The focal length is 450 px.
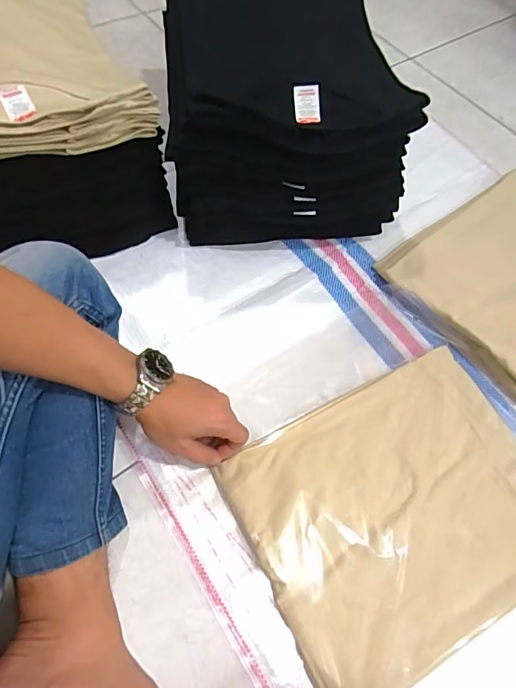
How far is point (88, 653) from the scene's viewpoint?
0.382 meters

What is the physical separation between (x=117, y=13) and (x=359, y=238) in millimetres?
718

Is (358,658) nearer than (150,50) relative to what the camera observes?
Yes

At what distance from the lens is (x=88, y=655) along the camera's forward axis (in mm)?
381

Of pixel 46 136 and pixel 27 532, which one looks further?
pixel 46 136

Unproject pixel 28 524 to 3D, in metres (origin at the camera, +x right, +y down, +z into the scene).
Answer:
(-0.205, 0.162, 0.407)

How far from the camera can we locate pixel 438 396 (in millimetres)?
547

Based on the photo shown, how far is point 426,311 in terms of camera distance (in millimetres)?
593

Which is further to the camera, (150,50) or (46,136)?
(150,50)

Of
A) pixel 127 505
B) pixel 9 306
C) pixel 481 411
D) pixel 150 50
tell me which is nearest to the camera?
pixel 9 306

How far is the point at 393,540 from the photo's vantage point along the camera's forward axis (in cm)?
46.6

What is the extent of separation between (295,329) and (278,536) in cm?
26.2

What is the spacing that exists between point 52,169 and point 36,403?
0.919 feet

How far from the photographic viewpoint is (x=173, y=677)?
41.4 centimetres

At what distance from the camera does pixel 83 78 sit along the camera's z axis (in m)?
0.576

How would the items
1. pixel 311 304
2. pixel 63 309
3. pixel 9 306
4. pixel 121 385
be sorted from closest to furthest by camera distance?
pixel 9 306
pixel 63 309
pixel 121 385
pixel 311 304

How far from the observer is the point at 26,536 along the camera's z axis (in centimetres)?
40.5

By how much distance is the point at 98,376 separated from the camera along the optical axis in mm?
413

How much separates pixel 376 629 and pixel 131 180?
57.7 centimetres

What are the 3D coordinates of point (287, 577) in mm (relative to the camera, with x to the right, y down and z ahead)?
(31, 238, 448)

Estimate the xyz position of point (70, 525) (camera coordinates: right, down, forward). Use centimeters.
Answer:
(-17.0, 16.5, 41.1)

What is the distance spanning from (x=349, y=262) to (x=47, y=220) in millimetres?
406

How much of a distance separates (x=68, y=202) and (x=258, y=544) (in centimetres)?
45.3
